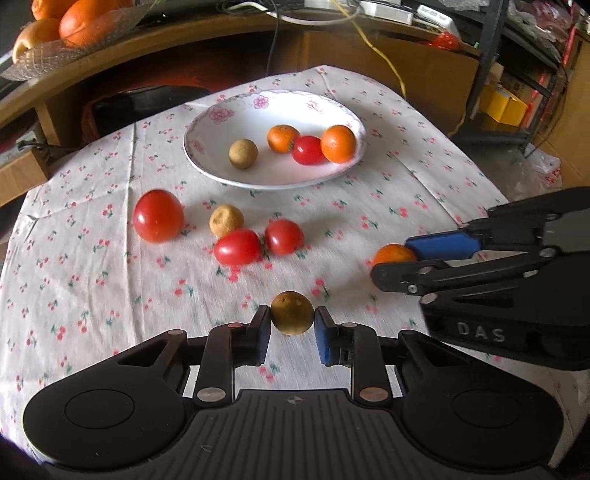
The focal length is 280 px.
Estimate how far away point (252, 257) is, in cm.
19.4
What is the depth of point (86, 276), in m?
0.188
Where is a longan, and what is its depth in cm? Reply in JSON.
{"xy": [292, 313], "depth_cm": 14.4}
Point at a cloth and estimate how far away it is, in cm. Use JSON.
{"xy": [92, 280], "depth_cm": 18.7}
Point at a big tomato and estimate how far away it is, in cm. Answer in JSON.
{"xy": [158, 216], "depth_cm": 18.9}
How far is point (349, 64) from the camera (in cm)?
37.8
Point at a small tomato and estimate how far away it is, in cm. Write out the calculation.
Position in the image: (308, 150)
Endpoints: (302, 135), (311, 166)
Span in pixels = √((311 − 302)² + (166 − 135)²) = 32 px
Physical span ≈ 3.0 cm
Depth = focal length × physical span / span in pixels = 280 × 3.0 / 32 = 26.2 cm
